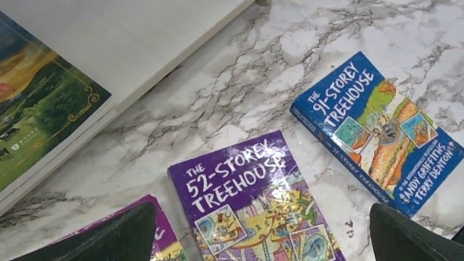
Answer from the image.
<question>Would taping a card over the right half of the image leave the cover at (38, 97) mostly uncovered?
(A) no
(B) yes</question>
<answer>B</answer>
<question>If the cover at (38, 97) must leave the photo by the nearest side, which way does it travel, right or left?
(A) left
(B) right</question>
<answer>A</answer>
